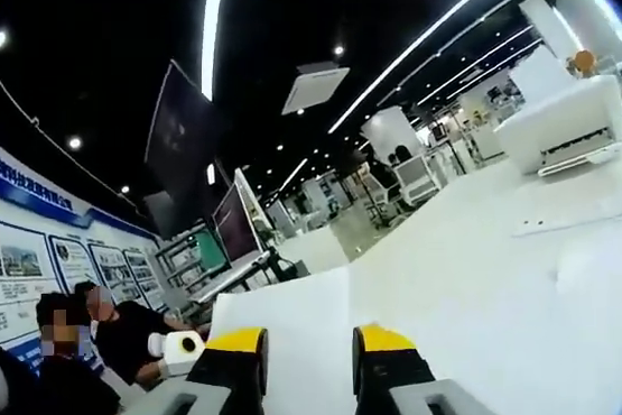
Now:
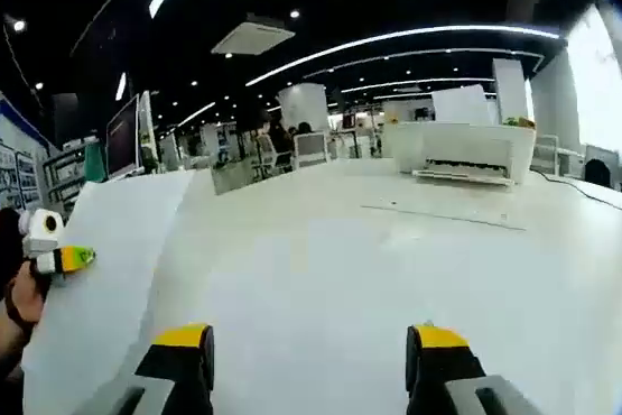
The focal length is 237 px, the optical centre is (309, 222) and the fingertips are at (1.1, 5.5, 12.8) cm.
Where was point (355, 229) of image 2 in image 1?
[519, 274]
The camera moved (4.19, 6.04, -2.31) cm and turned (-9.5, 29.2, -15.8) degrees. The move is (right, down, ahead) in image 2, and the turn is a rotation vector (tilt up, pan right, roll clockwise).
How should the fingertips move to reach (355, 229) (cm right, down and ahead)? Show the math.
In image 1: (519, 274)
Lens distortion: too large to triangulate
Estimated depth ≈ 32.4 cm
Right of the camera ≈ 6.5 cm
Down from the camera ≈ 1.0 cm
Offset = (right, down, depth) - fingertips = (6.5, 1.0, 32.4) - (1.1, 5.5, 12.8) = (5.4, -4.5, 19.6) cm
Between the fingers? no
